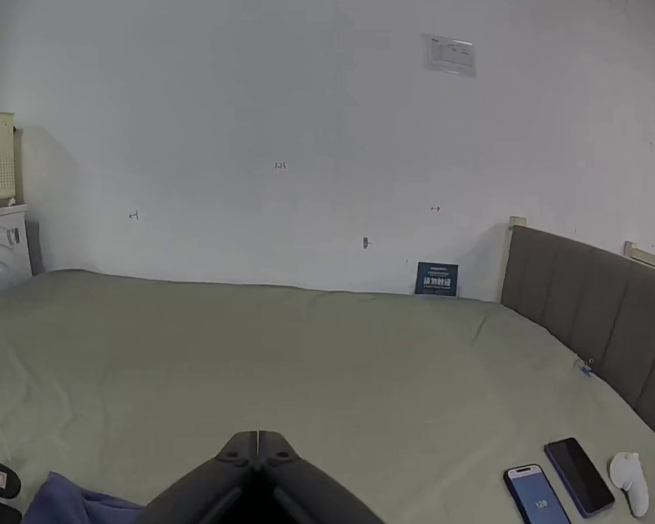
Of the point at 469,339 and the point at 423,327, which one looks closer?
the point at 469,339

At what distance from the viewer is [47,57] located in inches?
40.51

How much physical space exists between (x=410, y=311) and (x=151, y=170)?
1.15m

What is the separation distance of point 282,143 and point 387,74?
0.50 metres

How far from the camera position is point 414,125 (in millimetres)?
1203

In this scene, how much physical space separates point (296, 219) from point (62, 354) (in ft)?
3.05

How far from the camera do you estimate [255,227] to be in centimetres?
126.5

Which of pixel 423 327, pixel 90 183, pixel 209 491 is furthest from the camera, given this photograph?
pixel 90 183

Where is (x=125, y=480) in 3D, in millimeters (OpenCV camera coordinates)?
(-253, 289, 308)

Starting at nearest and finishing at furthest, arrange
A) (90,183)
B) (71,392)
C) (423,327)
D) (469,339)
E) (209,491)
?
(209,491) → (71,392) → (469,339) → (423,327) → (90,183)

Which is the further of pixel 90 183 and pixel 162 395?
pixel 90 183

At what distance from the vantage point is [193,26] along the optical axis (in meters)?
1.07

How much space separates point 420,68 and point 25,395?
157.8 centimetres

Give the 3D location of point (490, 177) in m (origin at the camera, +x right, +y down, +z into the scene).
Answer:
(0.675, -0.348, 1.245)

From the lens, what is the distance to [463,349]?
31.19 inches

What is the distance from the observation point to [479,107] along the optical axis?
1.19 meters

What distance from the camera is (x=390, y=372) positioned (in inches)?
26.64

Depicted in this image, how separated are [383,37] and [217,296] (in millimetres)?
1184

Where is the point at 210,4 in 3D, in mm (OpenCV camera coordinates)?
(-418, -1093, 1052)

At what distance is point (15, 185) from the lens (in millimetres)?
1121

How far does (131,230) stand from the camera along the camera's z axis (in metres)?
1.25

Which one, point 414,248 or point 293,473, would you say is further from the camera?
point 414,248

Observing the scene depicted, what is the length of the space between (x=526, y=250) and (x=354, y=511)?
49.38 inches
